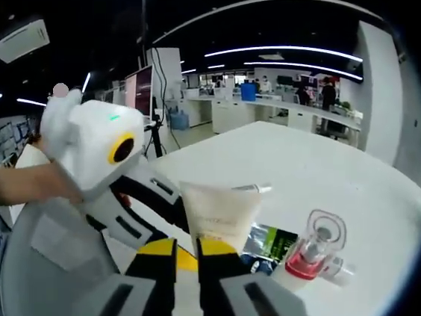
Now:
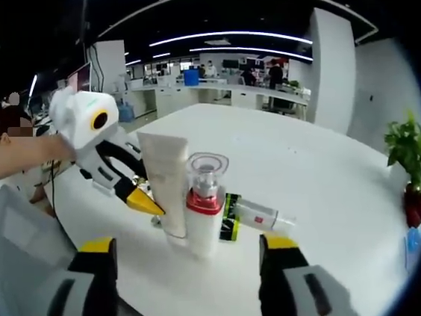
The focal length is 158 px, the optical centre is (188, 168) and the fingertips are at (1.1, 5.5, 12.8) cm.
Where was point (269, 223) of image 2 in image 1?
[333, 271]
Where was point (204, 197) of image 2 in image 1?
[308, 263]
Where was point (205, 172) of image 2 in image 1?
[322, 241]
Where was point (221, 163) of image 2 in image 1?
[340, 231]
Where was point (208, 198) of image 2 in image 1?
[311, 264]
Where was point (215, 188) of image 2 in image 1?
[322, 256]
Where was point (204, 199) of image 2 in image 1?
[307, 265]
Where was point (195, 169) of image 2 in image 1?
[315, 234]
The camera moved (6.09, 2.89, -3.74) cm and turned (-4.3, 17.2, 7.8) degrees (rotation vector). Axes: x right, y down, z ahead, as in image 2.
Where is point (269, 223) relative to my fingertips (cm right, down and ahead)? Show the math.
In image 1: (333, 271)
Lens distortion: too large to triangulate
Depth by eye ≈ 24.0 cm
Right of the camera ≈ 14.5 cm
Down from the camera ≈ 9.8 cm
From the fingertips = (right, down, depth) - fingertips = (14.5, 9.8, 24.0) - (1.1, 5.5, 12.8) = (13.4, 4.3, 11.2) cm
Would the fingertips close on that exact spot? no
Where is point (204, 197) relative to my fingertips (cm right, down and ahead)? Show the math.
In image 1: (308, 263)
Lens distortion: too large to triangulate
Depth by eye ≈ 14.9 cm
Right of the camera = (x - centre x) * depth / focal length = (204 - 188) * 14.9 / 158 = 1.5 cm
Down from the camera = (y - centre y) * depth / focal length = (197 - 168) * 14.9 / 158 = 2.7 cm
From the fingertips = (right, down, depth) - fingertips = (1.5, 2.7, 14.9) - (1.1, 5.5, 12.8) = (0.4, -2.8, 2.1) cm
Would the fingertips close on that exact spot? no
